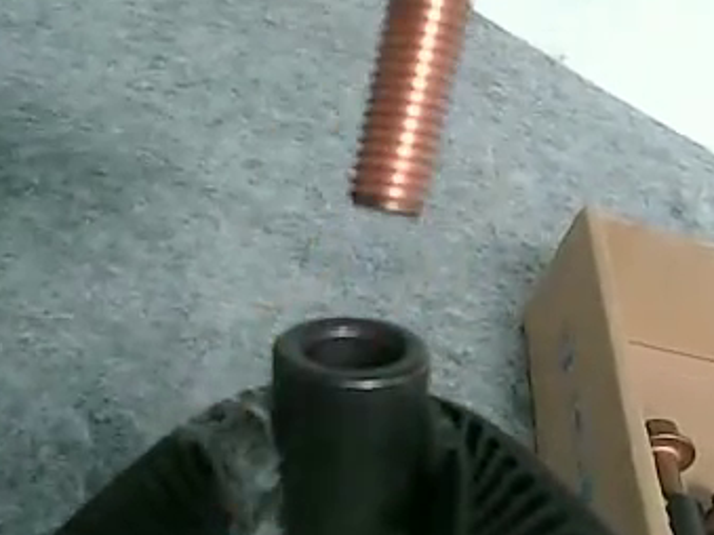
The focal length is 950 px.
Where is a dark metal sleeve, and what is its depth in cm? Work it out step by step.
Position in the image: (352, 375)
Opposite edges: (281, 480), (424, 480)
Span in the image = 424 - 281 = 143 px
Physical span ≈ 1.7 cm
Distance from the camera = focal length · physical span / span in the image = 950 · 1.7 / 143 = 11.3 cm
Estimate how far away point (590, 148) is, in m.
0.437
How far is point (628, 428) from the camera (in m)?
0.230
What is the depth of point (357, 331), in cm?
12.0
